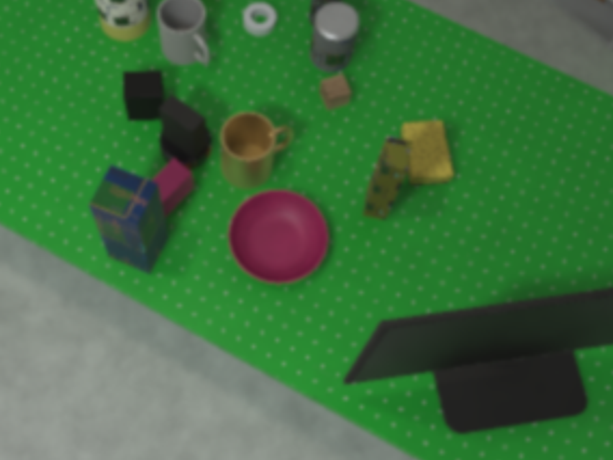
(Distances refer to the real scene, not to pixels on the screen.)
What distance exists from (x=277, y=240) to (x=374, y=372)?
0.303m

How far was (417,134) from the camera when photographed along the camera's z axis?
142.7 cm

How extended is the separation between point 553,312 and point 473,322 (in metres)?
0.094

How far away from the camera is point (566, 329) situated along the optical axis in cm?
109.7

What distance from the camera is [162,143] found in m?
1.378

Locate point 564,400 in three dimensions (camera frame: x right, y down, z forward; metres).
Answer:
(0.381, 0.251, 1.313)

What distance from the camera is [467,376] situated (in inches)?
51.69

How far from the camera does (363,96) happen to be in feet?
4.857

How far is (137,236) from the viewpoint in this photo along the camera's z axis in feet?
3.876

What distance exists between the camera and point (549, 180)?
145.3 cm

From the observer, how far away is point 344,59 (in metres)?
1.458

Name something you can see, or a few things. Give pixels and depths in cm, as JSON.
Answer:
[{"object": "block", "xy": [173, 184], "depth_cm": 132.5}, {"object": "mug", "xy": [182, 18], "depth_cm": 146.9}, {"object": "bowl", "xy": [277, 236], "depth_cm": 137.2}]

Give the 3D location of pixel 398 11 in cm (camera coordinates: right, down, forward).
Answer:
(16.5, -39.5, 154.9)
